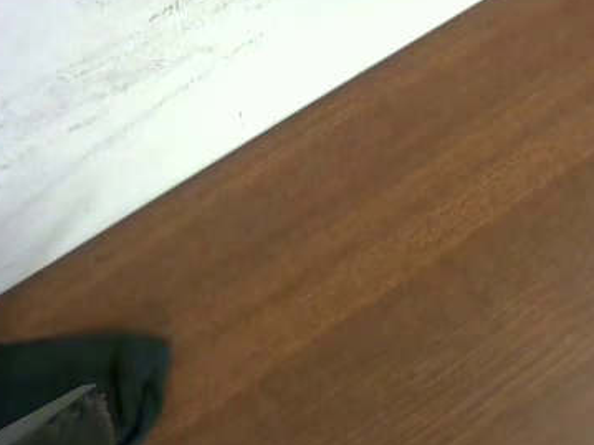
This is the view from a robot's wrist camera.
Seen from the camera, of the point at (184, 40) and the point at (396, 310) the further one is the point at (396, 310).
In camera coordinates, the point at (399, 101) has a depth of 16 in.
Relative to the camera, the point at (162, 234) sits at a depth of 16 in.
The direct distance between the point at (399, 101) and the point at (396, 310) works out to 6 in.
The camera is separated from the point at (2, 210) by 13 in.
